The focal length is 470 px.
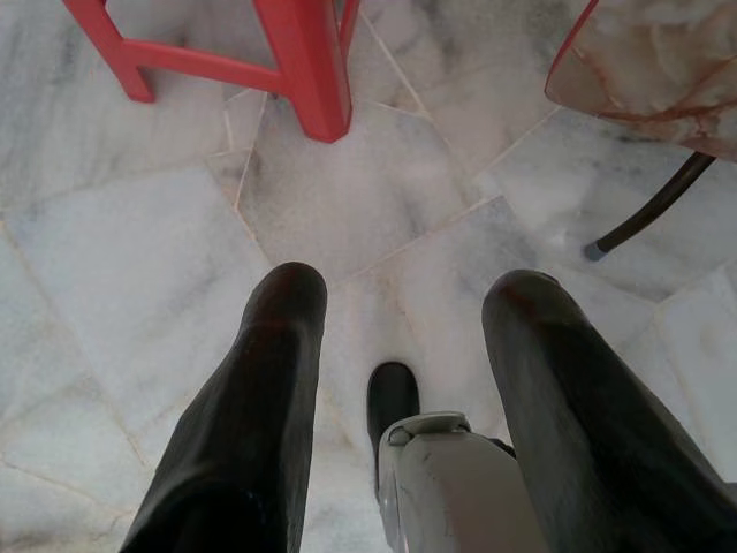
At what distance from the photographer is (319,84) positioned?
55.2 cm

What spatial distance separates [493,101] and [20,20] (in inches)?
28.68

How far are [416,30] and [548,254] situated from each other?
392 millimetres

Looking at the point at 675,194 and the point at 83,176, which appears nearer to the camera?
the point at 675,194

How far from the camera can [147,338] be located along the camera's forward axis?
2.159ft

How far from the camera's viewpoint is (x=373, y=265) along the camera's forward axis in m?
0.67

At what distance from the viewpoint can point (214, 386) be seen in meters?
0.07

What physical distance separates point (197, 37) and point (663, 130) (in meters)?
0.64

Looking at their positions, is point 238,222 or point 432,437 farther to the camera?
point 238,222

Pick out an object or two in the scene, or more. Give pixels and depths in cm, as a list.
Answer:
- marble floor (137, 264): 66.9 cm

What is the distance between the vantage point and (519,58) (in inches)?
27.81

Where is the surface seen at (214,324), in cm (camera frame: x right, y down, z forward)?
(-22.0, 6.8, 65.8)

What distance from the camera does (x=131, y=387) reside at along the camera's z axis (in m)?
0.65

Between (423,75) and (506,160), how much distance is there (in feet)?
0.59

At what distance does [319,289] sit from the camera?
101 mm

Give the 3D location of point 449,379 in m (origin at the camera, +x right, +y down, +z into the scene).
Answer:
(0.109, 0.144, 0.649)

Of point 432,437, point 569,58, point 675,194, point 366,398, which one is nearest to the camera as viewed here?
point 432,437

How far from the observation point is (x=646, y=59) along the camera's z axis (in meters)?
0.35
